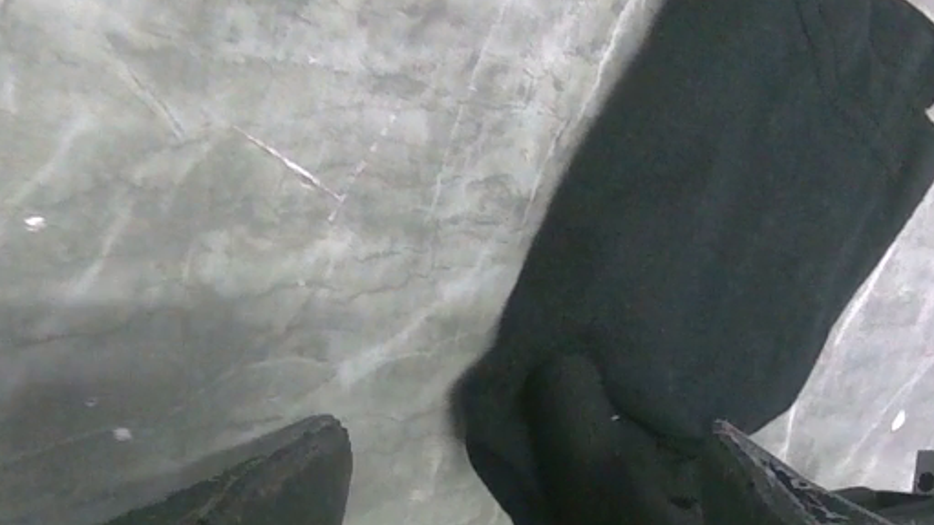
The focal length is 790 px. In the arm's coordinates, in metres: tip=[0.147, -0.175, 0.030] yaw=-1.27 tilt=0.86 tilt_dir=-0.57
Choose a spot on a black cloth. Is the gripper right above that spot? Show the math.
Black cloth: pixel (753, 165)
Where the gripper would land: (443, 389)
Gap right in the image: about 0.090 m
Gap up in the image: about 0.039 m
Image right, in the arm's axes = (cos(yaw), sin(yaw)) = (cos(-1.27), sin(-1.27)) = (0.296, -0.955)
Image up, in the arm's axes = (-sin(yaw), cos(yaw)) = (0.955, 0.296)
Move = gap right * image right + gap up * image up = 0.090 * (0.296, -0.955) + 0.039 * (0.955, 0.296) = (0.064, -0.074) m
Target = tip + move = (0.147, -0.175) + (0.064, -0.074) = (0.211, -0.249) m
Distance to move = sqrt(0.064^2 + (-0.074)^2) = 0.098 m
Lined up (within 0.02 m)? 0.098 >= 0.02, so no
